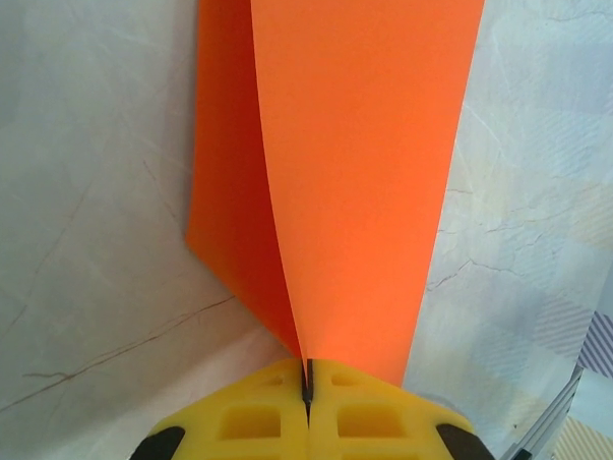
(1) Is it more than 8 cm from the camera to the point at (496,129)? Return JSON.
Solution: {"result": true}
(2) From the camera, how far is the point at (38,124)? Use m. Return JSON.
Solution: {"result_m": 0.062}
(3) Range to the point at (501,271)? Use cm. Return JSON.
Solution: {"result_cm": 22.5}
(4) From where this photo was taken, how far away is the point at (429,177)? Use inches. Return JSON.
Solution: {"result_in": 5.6}
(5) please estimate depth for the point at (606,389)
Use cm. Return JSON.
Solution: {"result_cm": 56.4}
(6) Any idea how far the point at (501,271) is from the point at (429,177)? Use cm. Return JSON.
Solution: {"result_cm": 11.5}
